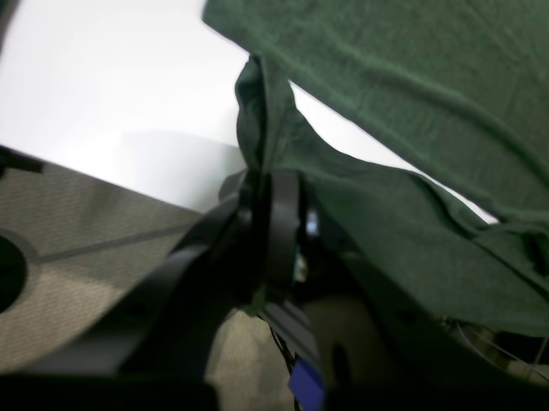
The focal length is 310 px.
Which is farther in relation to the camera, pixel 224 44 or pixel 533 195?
pixel 533 195

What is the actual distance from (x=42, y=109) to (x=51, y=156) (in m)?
0.024

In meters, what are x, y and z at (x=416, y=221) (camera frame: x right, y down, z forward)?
(0.113, 0.013, 0.248)

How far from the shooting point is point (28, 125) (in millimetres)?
152

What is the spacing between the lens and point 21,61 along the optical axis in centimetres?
14.9

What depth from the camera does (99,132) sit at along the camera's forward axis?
16.4cm

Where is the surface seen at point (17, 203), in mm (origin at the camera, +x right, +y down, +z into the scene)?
(-586, -4, 703)

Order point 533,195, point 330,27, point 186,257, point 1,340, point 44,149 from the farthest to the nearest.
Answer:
point 1,340, point 533,195, point 330,27, point 44,149, point 186,257

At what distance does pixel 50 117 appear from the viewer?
0.509 ft

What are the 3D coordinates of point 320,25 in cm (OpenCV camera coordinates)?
(3.2, -12.4, 21.4)

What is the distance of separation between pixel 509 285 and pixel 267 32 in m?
0.297

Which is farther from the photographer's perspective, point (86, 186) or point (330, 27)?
point (86, 186)

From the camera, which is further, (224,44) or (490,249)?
(490,249)

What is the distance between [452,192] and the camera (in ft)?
0.883

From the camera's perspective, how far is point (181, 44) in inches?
6.98

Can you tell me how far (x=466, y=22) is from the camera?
0.869 ft

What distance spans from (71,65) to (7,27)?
1.18 inches

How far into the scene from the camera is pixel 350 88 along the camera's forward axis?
228 millimetres

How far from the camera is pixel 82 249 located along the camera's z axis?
29.88 inches

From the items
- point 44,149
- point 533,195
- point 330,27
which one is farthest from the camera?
point 533,195

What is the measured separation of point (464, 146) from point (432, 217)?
0.072 m

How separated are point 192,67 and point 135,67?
3.1cm

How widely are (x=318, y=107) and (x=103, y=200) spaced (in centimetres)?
71.3
